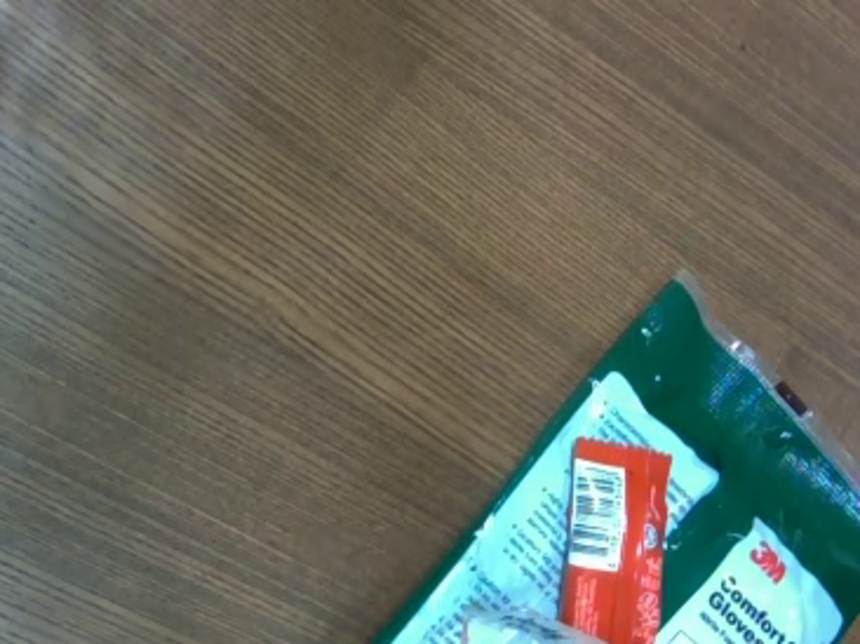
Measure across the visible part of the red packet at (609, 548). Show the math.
Actual size ~ 2.9 cm
Endpoints: (568, 545), (661, 553)
Size in the image = sqrt((661 - 568)**2 + (553 - 545)**2) = 93 px
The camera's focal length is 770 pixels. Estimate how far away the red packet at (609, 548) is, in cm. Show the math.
Depth = focal length * actual size / size in the image = 770 * 2.9 / 93 = 24.0 cm
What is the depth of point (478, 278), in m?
0.25
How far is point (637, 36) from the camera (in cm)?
25.8
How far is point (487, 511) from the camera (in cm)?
24.1
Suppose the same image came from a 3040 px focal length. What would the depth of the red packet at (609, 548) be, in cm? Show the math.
Depth = focal length * actual size / size in the image = 3040 * 2.9 / 93 = 94.8 cm
